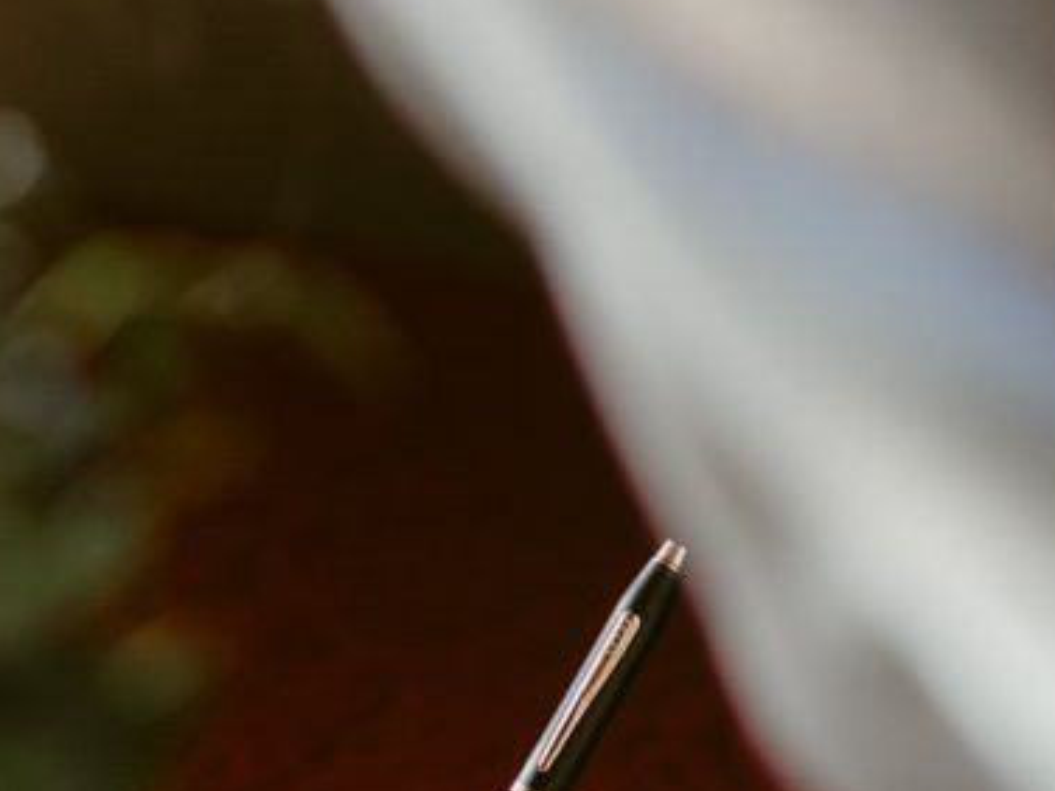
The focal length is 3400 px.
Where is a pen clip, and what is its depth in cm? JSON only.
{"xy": [582, 694], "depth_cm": 63.2}
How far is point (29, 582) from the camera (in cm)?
37.5
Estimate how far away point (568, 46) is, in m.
0.43
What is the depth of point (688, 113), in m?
0.42
